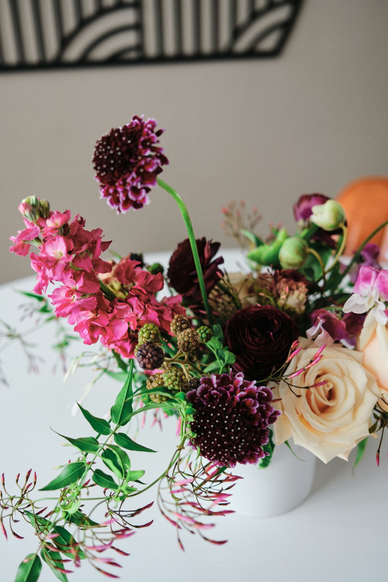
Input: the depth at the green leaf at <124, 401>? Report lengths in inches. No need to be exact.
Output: 20 inches
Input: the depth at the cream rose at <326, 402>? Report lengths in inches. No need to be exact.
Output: 22 inches
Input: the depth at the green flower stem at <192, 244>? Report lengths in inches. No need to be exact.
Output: 21 inches
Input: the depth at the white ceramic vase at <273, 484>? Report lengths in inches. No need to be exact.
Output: 25 inches
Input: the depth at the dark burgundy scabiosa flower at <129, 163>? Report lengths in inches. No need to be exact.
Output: 20 inches
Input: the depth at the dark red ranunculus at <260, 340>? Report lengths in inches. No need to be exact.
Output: 21 inches
